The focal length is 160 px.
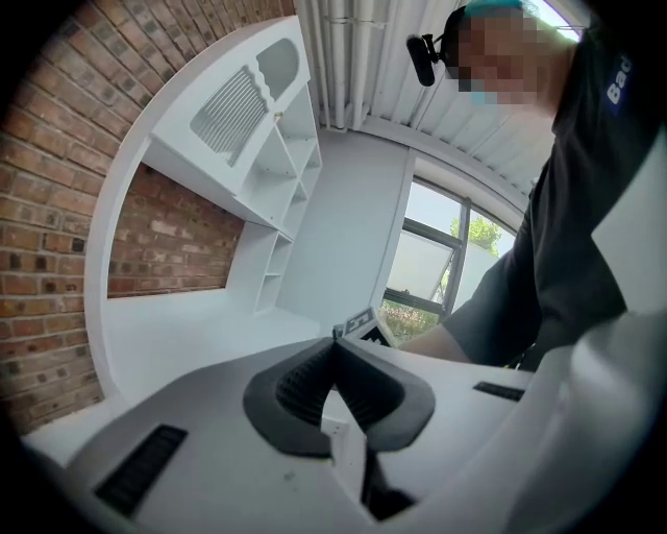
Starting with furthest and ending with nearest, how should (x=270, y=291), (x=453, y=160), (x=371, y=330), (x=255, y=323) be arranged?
(x=453, y=160) → (x=270, y=291) → (x=255, y=323) → (x=371, y=330)

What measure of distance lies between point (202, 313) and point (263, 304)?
1.512 feet

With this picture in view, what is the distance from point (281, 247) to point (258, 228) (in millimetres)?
279

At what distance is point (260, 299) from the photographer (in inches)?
41.02

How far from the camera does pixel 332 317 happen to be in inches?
55.58

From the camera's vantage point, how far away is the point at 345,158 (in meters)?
1.493

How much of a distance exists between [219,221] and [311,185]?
0.707 metres

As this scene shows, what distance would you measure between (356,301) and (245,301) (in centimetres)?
94.5

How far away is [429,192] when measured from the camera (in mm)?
1773

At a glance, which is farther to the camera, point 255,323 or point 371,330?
point 255,323

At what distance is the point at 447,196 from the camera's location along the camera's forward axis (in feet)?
5.760

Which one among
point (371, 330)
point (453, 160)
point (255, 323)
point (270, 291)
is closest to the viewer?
point (371, 330)

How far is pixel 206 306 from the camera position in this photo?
0.664 m

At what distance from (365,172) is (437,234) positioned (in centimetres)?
112.5

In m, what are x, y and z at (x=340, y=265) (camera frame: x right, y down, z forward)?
(0.062, 0.011, 1.436)

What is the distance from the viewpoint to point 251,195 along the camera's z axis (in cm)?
81.9

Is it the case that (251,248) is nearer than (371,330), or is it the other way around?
(371,330)

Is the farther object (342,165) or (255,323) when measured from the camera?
(342,165)

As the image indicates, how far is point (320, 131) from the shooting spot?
1518 millimetres

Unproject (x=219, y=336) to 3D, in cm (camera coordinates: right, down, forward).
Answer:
(-45.6, 28.9, 51.6)

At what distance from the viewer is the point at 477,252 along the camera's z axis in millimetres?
1702

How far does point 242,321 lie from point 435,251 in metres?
2.098

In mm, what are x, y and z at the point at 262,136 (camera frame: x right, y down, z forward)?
(-232, -417, 402)
